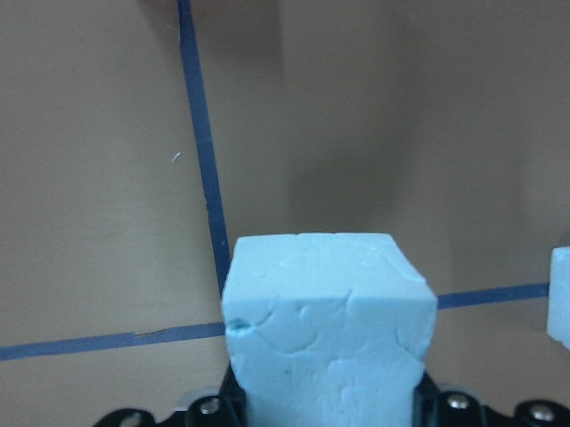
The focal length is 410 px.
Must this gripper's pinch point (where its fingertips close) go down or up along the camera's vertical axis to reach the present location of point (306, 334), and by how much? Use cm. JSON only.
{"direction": "up", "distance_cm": 2.4}

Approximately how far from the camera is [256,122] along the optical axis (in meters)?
0.24

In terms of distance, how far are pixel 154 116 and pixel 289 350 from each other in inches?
6.96

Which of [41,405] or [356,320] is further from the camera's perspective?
[41,405]

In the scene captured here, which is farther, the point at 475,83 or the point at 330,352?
the point at 475,83

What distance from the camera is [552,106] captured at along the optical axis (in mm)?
243

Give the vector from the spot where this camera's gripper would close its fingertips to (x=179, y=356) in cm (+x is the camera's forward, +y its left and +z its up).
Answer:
(11.5, 8.4, -3.7)

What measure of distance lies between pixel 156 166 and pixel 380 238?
15.2cm

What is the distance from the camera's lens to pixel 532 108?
9.57 inches

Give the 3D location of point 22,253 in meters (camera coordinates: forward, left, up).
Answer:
(0.260, 0.167, -0.024)

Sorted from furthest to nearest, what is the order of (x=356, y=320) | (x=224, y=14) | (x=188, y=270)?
(x=188, y=270), (x=224, y=14), (x=356, y=320)

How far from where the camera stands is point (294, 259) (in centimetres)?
13.9

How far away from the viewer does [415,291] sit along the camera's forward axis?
11.7 cm

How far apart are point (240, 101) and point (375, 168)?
89 mm

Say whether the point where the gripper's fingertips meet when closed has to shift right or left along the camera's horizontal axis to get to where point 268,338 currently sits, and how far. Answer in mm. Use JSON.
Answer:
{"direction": "left", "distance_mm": 18}

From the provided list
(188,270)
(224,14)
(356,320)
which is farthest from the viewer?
(188,270)

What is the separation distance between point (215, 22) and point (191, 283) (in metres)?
0.16

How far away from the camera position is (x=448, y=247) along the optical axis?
0.855 ft

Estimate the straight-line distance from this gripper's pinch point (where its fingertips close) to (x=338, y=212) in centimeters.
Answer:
11.4

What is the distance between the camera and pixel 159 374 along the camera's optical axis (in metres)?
0.28

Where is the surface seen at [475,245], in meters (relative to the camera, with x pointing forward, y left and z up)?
(0.260, -0.118, -0.019)

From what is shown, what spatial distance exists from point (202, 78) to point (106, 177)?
0.274 ft

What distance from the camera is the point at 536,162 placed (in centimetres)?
25.0

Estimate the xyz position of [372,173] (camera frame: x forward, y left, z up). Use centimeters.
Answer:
(25.1, -5.2, 2.6)

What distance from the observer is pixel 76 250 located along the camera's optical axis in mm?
260

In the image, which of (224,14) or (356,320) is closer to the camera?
(356,320)
